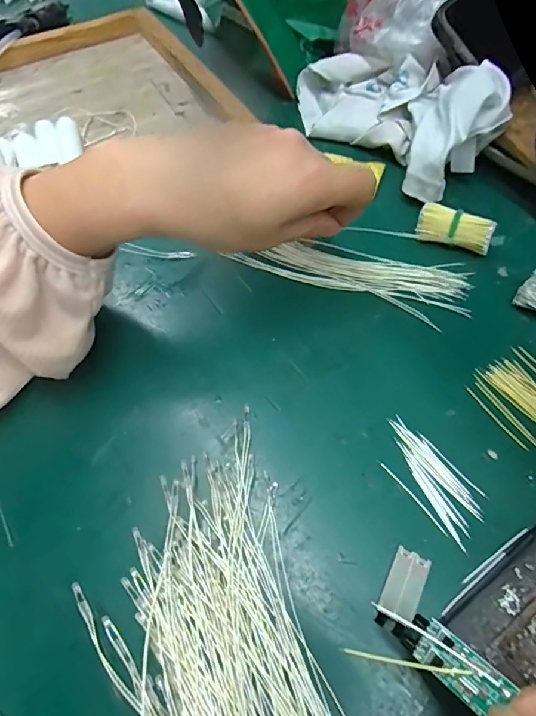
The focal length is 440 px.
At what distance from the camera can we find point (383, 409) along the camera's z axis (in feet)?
0.856

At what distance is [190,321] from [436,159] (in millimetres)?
212

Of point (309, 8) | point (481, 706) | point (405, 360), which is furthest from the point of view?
point (309, 8)

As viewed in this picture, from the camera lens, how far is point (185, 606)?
0.691ft

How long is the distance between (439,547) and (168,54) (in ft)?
1.722

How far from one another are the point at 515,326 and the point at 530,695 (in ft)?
0.677

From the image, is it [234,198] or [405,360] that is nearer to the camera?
[234,198]

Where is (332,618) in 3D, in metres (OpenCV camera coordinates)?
(0.030, 0.123, 0.207)

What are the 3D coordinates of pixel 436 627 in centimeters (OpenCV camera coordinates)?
(6.3, 10.0, 16.4)

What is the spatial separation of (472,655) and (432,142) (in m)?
0.315

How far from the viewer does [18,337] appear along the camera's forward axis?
8.81 inches

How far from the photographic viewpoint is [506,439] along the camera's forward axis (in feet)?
0.811

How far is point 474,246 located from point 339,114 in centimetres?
17.8

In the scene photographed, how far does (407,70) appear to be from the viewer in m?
0.358

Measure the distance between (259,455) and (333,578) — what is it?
0.239ft

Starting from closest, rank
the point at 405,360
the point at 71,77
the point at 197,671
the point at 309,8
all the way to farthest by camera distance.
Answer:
the point at 197,671 → the point at 405,360 → the point at 309,8 → the point at 71,77

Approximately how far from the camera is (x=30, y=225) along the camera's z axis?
21.2 cm

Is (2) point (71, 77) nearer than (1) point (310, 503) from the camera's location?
No

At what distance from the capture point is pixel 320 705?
0.186 metres

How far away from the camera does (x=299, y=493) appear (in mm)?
239

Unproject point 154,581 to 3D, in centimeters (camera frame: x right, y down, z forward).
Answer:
(-5.4, 10.7, 21.2)

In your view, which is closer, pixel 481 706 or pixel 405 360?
pixel 481 706

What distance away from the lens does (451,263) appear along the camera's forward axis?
316 mm
